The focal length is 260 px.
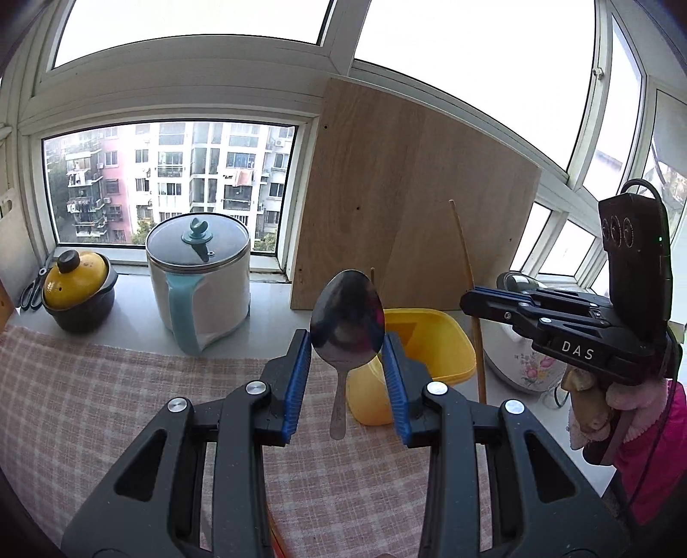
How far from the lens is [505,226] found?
540 millimetres

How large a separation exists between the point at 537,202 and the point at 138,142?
1.105 metres

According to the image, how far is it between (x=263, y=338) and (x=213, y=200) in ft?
0.962

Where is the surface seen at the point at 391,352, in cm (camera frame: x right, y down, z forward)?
(1.9, 3.3, 10.2)

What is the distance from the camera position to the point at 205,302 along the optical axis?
12.60 inches

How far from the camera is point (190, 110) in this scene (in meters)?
0.324

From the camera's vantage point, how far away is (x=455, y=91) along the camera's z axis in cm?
45.1

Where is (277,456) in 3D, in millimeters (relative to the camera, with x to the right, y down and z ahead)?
(-84, 230, 262)

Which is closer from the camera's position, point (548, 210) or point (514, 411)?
point (514, 411)

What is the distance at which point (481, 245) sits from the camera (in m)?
0.545

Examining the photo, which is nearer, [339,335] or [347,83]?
[339,335]

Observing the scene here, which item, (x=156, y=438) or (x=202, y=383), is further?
(x=202, y=383)

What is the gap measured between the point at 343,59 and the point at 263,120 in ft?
0.568

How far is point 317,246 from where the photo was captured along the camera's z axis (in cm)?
44.7

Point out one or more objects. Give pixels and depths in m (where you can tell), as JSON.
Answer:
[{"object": "metal spoon", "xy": [347, 318], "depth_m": 0.107}, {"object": "checked cloth", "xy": [86, 408]}]

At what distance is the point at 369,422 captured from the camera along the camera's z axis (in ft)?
1.049

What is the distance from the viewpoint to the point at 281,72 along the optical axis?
313 millimetres

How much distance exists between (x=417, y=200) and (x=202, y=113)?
407 millimetres
